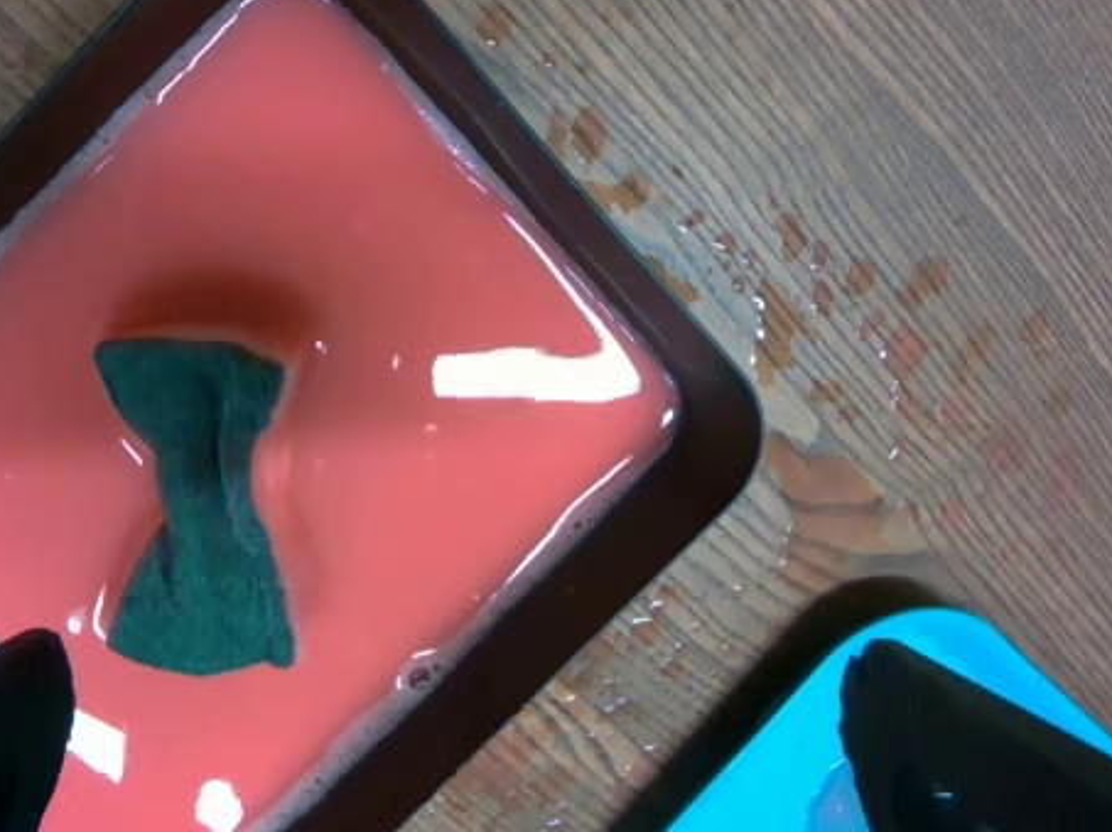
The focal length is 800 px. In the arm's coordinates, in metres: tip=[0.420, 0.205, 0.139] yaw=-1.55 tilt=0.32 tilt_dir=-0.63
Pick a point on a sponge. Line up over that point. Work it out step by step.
Sponge: pixel (200, 526)
Spot straight below the gripper: (360, 416)
Gap right in the image ~ -0.042 m
Gap up in the image ~ -0.022 m
Image right, in the arm's axes = (cos(yaw), sin(yaw)) = (cos(-1.55), sin(-1.55)) = (0.021, -1.000)
Image up, in the arm's axes = (-sin(yaw), cos(yaw)) = (1.000, 0.021)
Move = gap right * image right + gap up * image up = -0.042 * (0.021, -1.000) + (-0.022) * (1.000, 0.021) = (-0.023, 0.042) m
Goal = tip + move = (0.420, 0.205) + (-0.023, 0.042) = (0.397, 0.247) m
Length of the move = sqrt((-0.023)**2 + 0.042**2) = 0.048 m
Lined up to begin with (within 0.02 m)? 0.048 >= 0.02, so no
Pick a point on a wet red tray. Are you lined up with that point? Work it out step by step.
Wet red tray: pixel (411, 195)
Spot straight below the gripper: (360, 416)
Gap right in the image ~ 0.013 m
Gap up in the image ~ 0.061 m
Image right, in the arm's axes = (cos(yaw), sin(yaw)) = (cos(-1.55), sin(-1.55)) = (0.021, -1.000)
Image up, in the arm's axes = (-sin(yaw), cos(yaw)) = (1.000, 0.021)
Move = gap right * image right + gap up * image up = 0.013 * (0.021, -1.000) + 0.061 * (1.000, 0.021) = (0.061, -0.012) m
Goal = tip + move = (0.420, 0.205) + (0.061, -0.012) = (0.481, 0.193) m
Length of the move = sqrt(0.061**2 + (-0.012)**2) = 0.062 m
Lined up (within 0.02 m)? 0.062 >= 0.02, so no
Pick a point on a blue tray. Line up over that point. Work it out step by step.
Blue tray: pixel (776, 735)
Spot straight below the gripper: (360, 416)
Gap right in the image ~ 0.144 m
Gap up in the image ~ -0.120 m
Image right, in the arm's axes = (cos(yaw), sin(yaw)) = (cos(-1.55), sin(-1.55)) = (0.021, -1.000)
Image up, in the arm's axes = (-sin(yaw), cos(yaw)) = (1.000, 0.021)
Move = gap right * image right + gap up * image up = 0.144 * (0.021, -1.000) + (-0.120) * (1.000, 0.021) = (-0.117, -0.147) m
Goal = tip + move = (0.420, 0.205) + (-0.117, -0.147) = (0.303, 0.058) m
Length of the move = sqrt((-0.117)**2 + (-0.147)**2) = 0.188 m
Lined up to begin with (within 0.02 m)? 0.188 >= 0.02, so no
